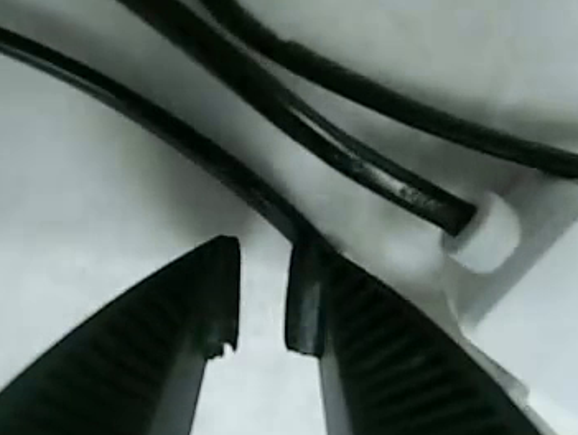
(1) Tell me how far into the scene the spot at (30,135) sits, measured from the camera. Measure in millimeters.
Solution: 109
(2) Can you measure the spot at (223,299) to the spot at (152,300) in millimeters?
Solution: 11
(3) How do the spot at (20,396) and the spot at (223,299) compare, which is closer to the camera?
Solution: spot at (20,396)
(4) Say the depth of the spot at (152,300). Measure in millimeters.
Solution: 109
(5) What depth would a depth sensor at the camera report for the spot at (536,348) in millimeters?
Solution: 110
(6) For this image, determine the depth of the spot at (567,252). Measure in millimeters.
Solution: 103
